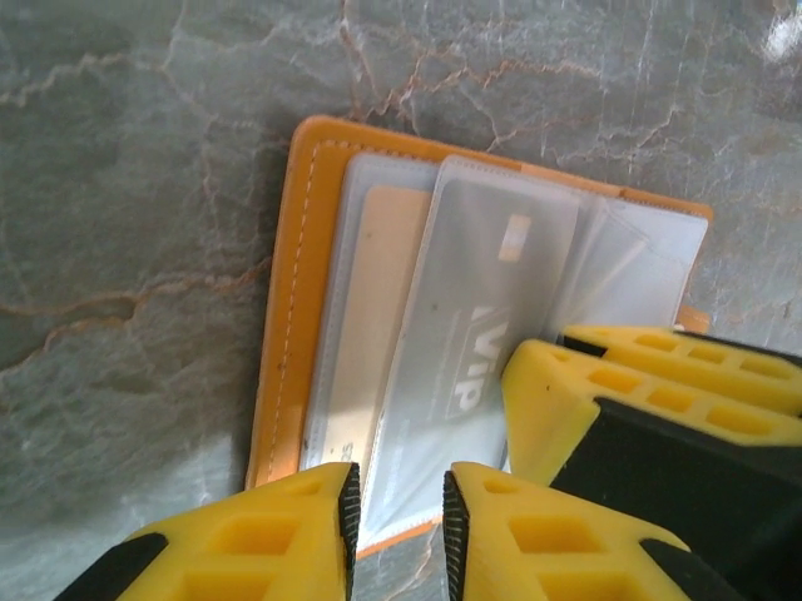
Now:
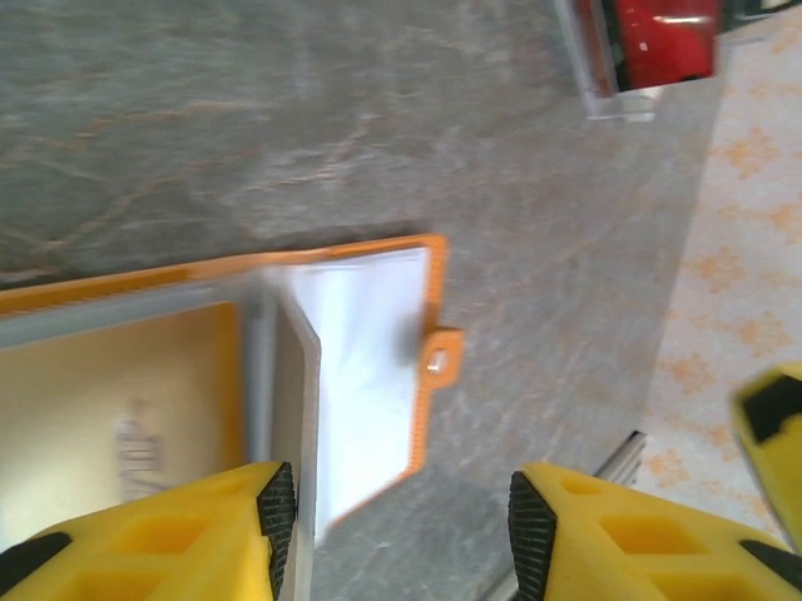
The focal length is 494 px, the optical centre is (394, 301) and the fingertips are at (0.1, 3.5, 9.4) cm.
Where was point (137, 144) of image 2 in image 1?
[522, 91]
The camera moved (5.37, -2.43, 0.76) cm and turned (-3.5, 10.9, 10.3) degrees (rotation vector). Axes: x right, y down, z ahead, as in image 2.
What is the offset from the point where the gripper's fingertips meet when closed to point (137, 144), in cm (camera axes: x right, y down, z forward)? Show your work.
Same point in image 1: (522, 91)
Lens distortion: small
Corrected for the turn = (522, 91) rotated by (3.5, -10.9, -10.3) degrees = (386, 48)
Parallax in x = 386 − 137 = 249 px
Pixels from centre = 386 − 394 = -8 px
Depth = (focal length × move right − pixels from centre × move ahead) ÷ parallax = (494 × 5.37 − (-8) × 0.76) ÷ 249 = (2652.78 − (-6.08)) ÷ 249 = 2658.86 ÷ 249 = 10.7 cm
Right of the camera = (x − centre x) × depth ÷ focal length = (137 − 394) × 10.7 ÷ 494 = -5.6 cm
Down from the camera = (y − centre y) × depth ÷ focal length = (144 − 301) × 10.7 ÷ 494 = -3.4 cm
Offset = (right, down, depth) − fingertips = (-5.6, -3.4, 10.7) − (0.1, 3.5, 9.4) = (-5.7, -6.9, 1.3) cm
Would the fingertips close on that exact spot? no
